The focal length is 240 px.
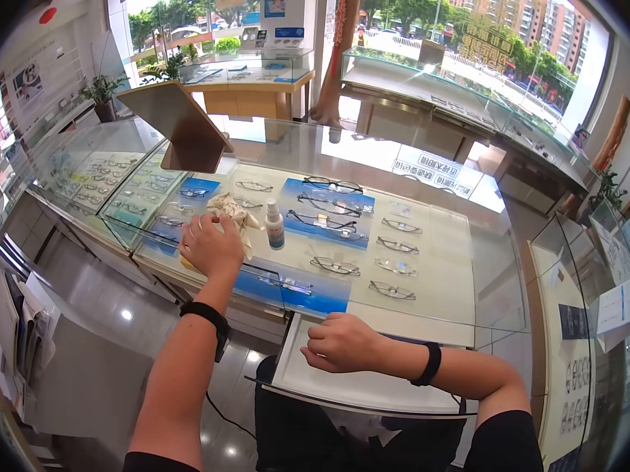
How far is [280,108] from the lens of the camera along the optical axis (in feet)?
5.922

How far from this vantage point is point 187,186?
0.809 meters

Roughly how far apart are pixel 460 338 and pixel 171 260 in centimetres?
90.2

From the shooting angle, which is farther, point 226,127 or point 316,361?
point 226,127

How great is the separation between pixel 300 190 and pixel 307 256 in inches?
9.36

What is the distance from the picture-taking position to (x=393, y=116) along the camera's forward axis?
1829mm

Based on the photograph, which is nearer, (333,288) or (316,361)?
(316,361)

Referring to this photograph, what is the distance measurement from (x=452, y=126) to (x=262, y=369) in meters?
2.096

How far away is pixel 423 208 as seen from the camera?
0.826 metres

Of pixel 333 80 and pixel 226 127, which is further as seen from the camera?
pixel 226 127

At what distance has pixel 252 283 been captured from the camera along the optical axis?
607 millimetres

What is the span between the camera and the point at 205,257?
0.393 metres

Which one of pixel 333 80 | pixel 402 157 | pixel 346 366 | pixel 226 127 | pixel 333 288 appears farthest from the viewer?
pixel 226 127

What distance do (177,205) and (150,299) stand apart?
2.912ft

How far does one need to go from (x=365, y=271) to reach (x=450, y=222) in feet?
1.317

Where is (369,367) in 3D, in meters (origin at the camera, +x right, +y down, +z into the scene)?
(0.080, 0.194, 0.313)

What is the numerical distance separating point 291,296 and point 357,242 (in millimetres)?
251

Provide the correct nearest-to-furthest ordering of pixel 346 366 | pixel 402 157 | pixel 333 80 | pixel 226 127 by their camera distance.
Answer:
pixel 346 366, pixel 333 80, pixel 402 157, pixel 226 127

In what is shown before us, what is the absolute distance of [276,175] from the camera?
0.860m

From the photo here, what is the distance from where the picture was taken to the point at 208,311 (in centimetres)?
31.3

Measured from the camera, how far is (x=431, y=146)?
1.906 meters

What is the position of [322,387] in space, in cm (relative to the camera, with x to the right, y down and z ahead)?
(1.7, 36.9, 50.8)

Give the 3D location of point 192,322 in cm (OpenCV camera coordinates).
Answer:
(-16.5, 11.5, 28.2)
